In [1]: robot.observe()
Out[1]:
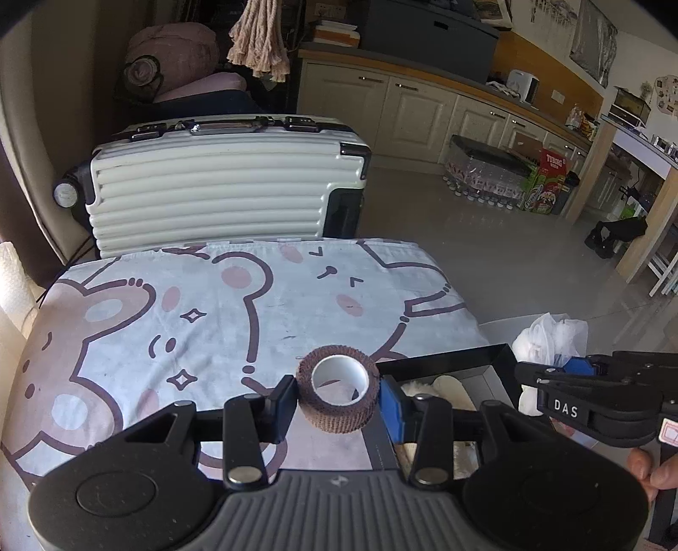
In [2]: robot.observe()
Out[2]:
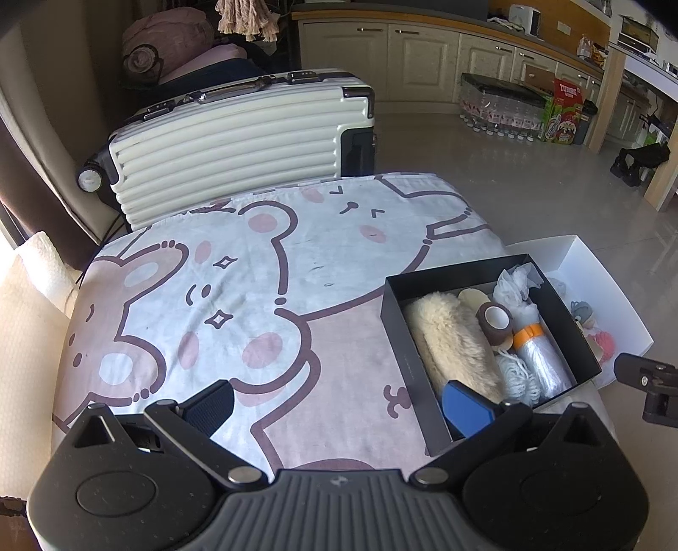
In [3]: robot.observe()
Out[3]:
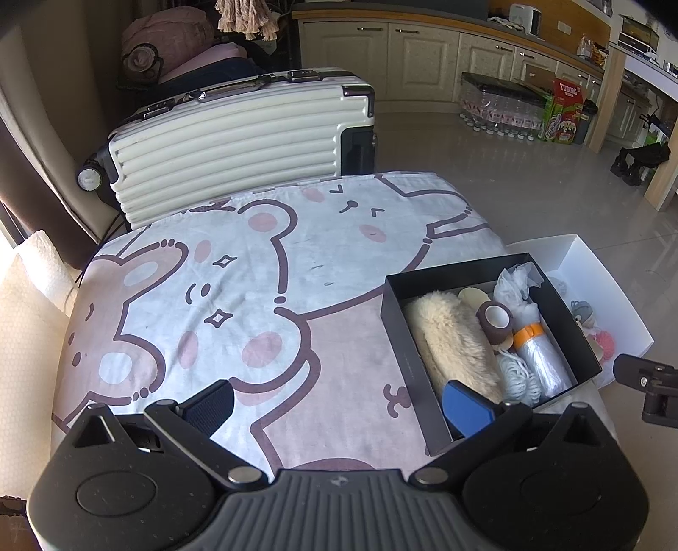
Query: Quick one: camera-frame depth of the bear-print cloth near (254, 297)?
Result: Around 0.40 m.
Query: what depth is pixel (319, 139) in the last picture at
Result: Somewhere near 0.49 m.
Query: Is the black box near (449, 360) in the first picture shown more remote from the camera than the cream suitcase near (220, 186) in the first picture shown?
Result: no
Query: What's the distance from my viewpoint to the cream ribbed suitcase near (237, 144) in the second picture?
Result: Around 0.46 m.
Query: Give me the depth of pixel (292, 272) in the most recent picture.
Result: 0.42 m or so.
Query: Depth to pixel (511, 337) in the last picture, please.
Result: Roughly 0.33 m from the viewpoint.
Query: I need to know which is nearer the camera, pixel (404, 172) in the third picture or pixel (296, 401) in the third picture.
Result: Pixel (296, 401) in the third picture, I think.
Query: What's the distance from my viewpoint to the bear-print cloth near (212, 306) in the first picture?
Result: It's about 0.42 m away.
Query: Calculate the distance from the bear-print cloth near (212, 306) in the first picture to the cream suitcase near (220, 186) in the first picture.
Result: That's roughly 0.19 m.
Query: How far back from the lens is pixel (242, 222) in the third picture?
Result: Around 0.49 m.
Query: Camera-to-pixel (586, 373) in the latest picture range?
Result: Close to 0.27 m.
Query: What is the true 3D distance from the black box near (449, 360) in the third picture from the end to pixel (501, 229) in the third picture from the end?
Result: 1.08 m or so.
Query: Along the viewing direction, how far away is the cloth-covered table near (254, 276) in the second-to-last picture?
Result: Estimated at 0.42 m.
